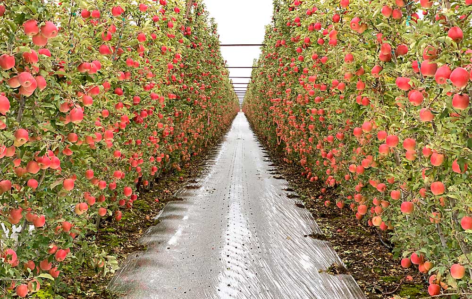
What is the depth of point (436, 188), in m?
2.117
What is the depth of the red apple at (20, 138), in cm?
190.7
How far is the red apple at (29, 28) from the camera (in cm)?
185.5
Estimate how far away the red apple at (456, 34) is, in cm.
183.2
